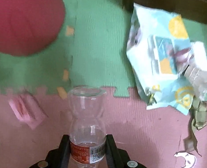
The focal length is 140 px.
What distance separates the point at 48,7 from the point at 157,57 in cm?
24.4

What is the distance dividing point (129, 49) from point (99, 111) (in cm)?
18.6

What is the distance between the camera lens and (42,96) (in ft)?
1.02

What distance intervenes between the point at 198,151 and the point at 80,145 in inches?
12.61

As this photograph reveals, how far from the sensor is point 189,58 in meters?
0.23

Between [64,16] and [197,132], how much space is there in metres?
0.44

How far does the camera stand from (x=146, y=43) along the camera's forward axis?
25.9 cm

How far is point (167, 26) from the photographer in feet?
0.85

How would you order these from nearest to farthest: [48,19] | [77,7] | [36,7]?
[36,7] < [48,19] < [77,7]

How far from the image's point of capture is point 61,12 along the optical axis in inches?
11.67

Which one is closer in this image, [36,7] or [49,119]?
[36,7]

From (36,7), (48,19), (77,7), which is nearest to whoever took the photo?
(36,7)

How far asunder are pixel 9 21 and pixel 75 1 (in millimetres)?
218

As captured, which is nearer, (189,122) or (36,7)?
(36,7)

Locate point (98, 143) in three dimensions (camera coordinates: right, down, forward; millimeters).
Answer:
(-3, 48, 102)

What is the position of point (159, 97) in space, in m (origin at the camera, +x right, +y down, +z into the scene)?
(0.111, 0.022, 0.250)

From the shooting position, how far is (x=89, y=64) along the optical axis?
0.991 feet

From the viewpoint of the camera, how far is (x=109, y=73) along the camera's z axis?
294 millimetres

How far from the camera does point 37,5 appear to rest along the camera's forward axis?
20.1 cm

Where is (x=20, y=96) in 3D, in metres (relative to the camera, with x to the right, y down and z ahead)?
(-0.223, 0.029, 0.319)

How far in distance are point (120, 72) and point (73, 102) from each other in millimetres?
200

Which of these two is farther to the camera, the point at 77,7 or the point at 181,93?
the point at 77,7

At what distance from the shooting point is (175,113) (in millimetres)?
267
